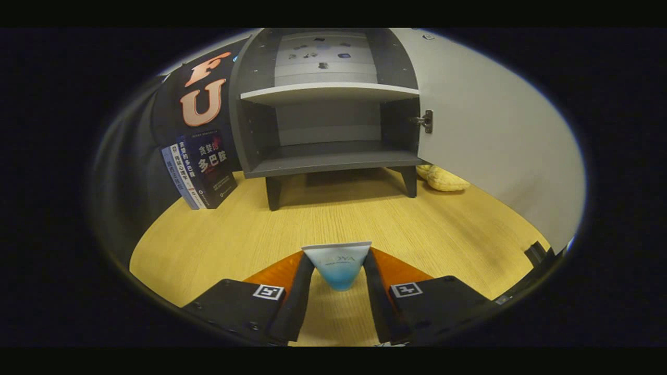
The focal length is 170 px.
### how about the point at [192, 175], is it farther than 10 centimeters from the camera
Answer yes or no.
Yes

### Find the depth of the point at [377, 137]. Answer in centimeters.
62.3 centimeters

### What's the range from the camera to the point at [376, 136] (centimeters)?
62.2 centimeters

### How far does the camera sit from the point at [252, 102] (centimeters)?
32.0 centimeters

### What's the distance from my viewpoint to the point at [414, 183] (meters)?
0.391 meters

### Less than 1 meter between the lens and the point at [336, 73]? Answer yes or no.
Yes

